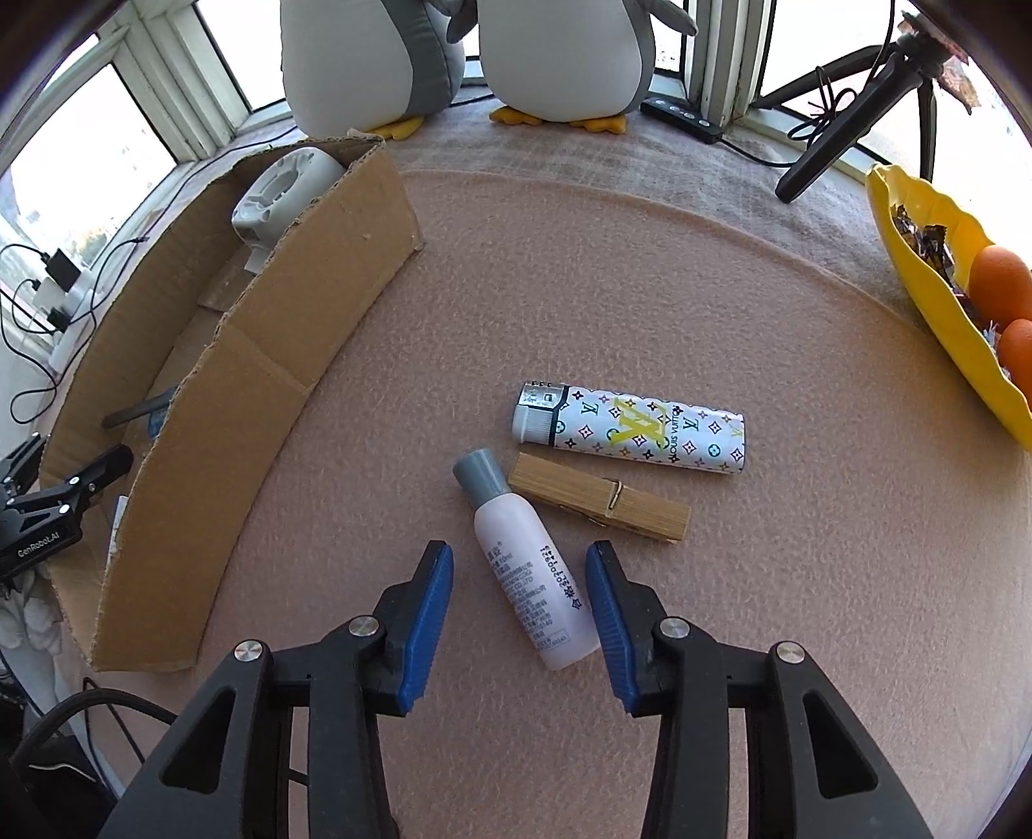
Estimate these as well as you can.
> Hey, quick one: is the patterned lighter or the wooden clothespin the smaller object in real life?
wooden clothespin
> In terms of the image's left and right, which way does the cardboard box seen at <249, 368> go to reach the white bottle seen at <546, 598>?
right
> Which direction, right or left, would a robot push the wooden clothespin to get it to the cardboard box seen at <249, 368>?
left
> Which way along the image's horizontal axis does the cardboard box seen at <249, 368> need to go to meet the patterned lighter? Reply with left or right.
right
